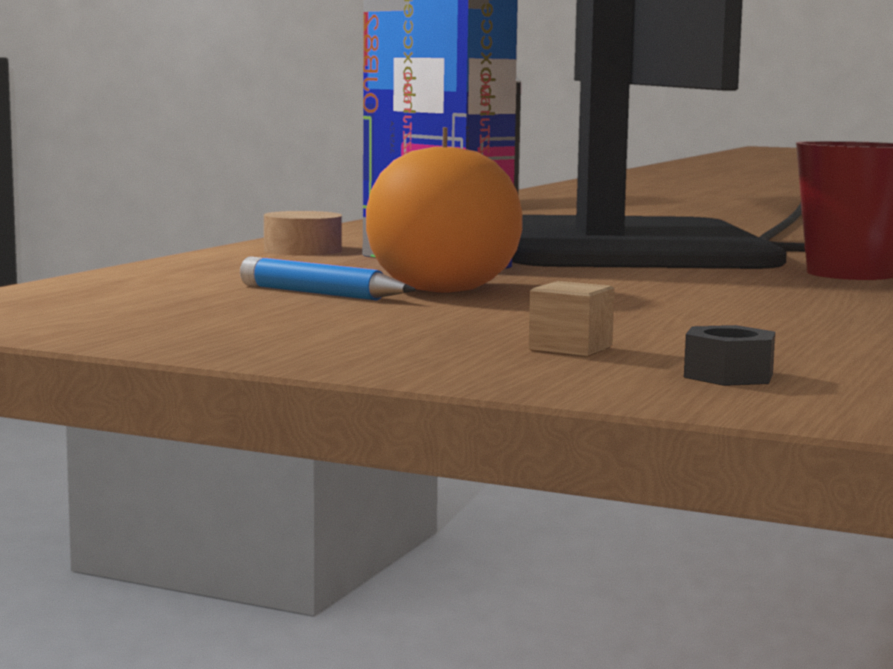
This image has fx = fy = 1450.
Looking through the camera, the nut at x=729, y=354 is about 21 in away.
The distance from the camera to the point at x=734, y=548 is 91 in.
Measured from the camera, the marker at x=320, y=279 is 29 in away.
